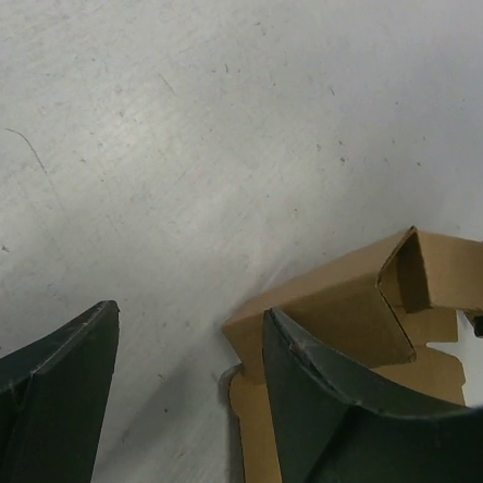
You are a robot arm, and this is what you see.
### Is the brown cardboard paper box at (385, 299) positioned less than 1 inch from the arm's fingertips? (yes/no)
no

